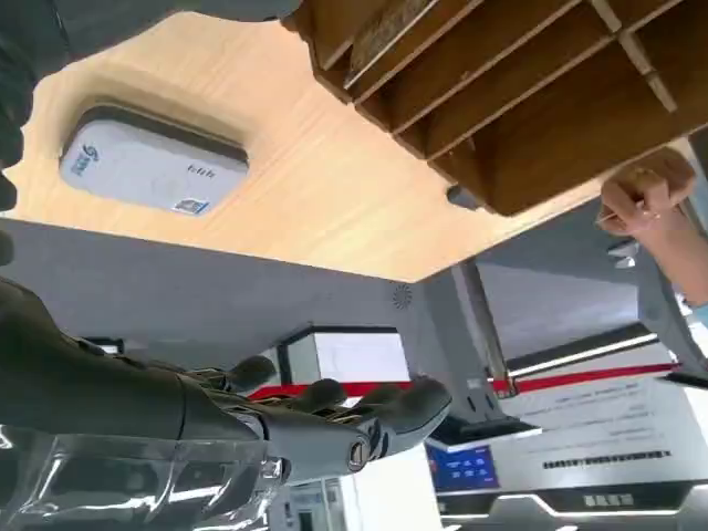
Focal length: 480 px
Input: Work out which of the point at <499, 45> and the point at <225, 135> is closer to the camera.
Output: the point at <499, 45>
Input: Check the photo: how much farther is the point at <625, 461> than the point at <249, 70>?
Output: 207.5 in
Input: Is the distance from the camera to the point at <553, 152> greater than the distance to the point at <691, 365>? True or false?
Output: false
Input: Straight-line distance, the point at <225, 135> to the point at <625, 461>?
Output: 259.1 in
